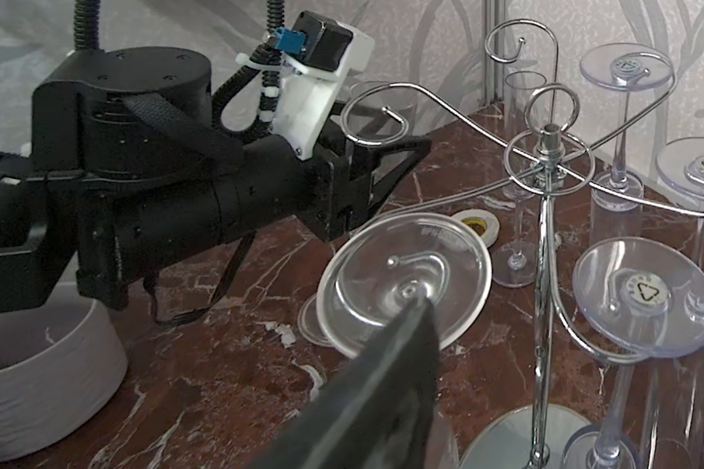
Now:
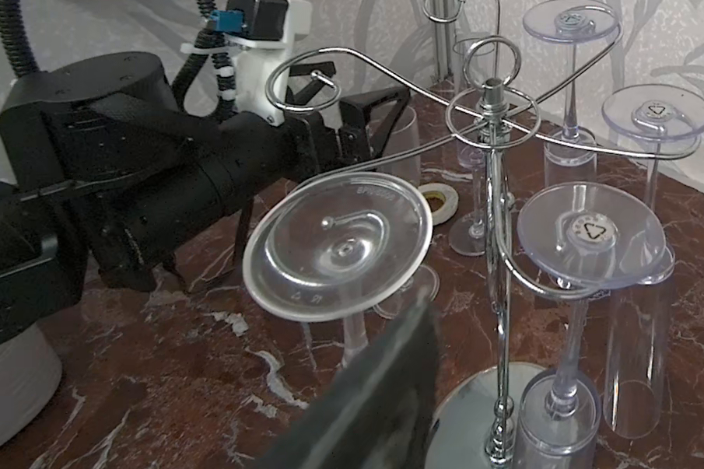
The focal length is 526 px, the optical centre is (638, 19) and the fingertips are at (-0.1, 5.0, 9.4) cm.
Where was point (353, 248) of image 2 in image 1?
[416, 290]
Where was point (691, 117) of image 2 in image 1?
out of view
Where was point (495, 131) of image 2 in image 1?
[550, 176]
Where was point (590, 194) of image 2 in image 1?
[643, 252]
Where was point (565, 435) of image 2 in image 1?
out of view
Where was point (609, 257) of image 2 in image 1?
[661, 321]
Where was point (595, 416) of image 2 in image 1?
out of view
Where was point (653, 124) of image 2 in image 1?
out of view
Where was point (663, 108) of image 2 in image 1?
out of view
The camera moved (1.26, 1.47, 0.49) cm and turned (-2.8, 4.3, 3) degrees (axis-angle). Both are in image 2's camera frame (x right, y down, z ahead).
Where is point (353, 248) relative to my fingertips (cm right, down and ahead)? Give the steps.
Same point in image 1: (416, 290)
Lens distortion: small
With the camera's turn undone = (416, 290) rotated by (2.8, -4.3, -3) degrees = (388, 279)
Parallax in x = 388 − 353 = 35 px
Pixels from centre = 388 − 638 = -250 px
Depth = (focal length × move right − pixels from centre × move ahead) / parallax = (526 × 1.26 − (-250) × 0.49) / 35 = (662.76 − (-122.5)) / 35 = 785.26 / 35 = 22.4 cm
Right of the camera ≈ -12.2 cm
Down from the camera ≈ 9.1 cm
Offset = (right, down, depth) − fingertips = (-12.2, 9.1, 22.4) − (-0.1, 5.0, 9.4) = (-12.1, 4.1, 13.0) cm
Is that point where the fingertips would close? no
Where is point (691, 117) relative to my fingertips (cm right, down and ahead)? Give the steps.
Same point in image 1: out of view, so can't triangulate
Estimated depth ≈ 33.7 cm
Right of the camera ≈ 3.4 cm
Down from the camera ≈ 5.8 cm
Offset = (right, down, depth) − fingertips = (3.4, 5.8, 33.7) − (-0.1, 5.0, 9.4) = (3.5, 0.8, 24.3) cm
Is that point where the fingertips would close? no
